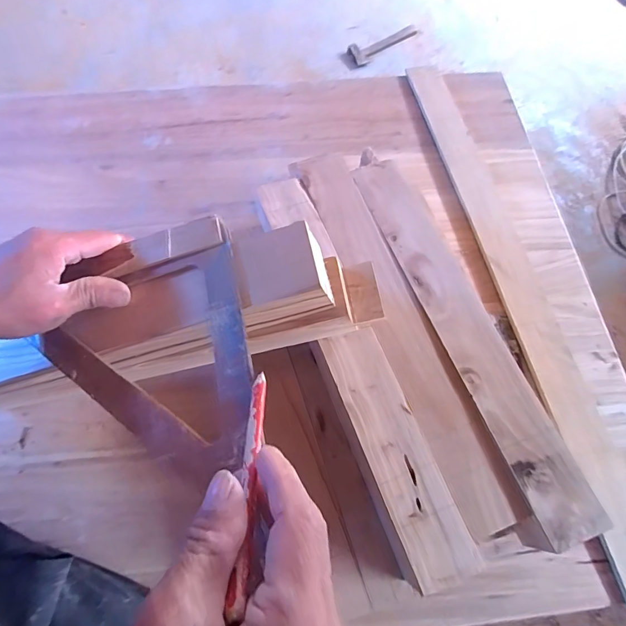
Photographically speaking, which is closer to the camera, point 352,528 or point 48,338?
point 48,338

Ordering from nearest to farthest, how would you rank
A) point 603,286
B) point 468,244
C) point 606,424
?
point 606,424 < point 468,244 < point 603,286

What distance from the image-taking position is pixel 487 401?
15.64 inches

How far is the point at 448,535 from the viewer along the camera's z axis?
0.356 metres

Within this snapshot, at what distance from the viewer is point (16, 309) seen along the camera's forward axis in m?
0.287

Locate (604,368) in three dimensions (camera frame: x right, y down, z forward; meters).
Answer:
(0.375, 0.071, 0.546)

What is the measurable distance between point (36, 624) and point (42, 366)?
0.192 metres

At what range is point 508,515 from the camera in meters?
0.365

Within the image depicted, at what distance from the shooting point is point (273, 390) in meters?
0.455

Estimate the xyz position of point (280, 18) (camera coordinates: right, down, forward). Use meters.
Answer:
(-0.123, -1.100, 1.515)

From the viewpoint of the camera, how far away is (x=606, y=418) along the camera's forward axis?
1.699 feet

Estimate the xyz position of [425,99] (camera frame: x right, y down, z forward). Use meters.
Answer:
(0.192, -0.366, 0.706)

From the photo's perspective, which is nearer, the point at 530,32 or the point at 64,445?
the point at 64,445

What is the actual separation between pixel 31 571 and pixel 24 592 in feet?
0.045

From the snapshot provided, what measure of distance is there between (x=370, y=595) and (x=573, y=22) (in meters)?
2.097

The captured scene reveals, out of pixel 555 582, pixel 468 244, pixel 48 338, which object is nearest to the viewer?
pixel 48 338

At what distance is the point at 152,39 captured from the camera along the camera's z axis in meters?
1.536

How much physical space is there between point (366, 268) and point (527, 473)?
0.231 m

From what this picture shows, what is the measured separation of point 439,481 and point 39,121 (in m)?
0.770

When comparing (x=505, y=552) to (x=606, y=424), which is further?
(x=606, y=424)

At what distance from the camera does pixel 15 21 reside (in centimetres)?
160.9

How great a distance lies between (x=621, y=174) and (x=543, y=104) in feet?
1.172

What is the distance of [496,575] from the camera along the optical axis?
1.463 ft
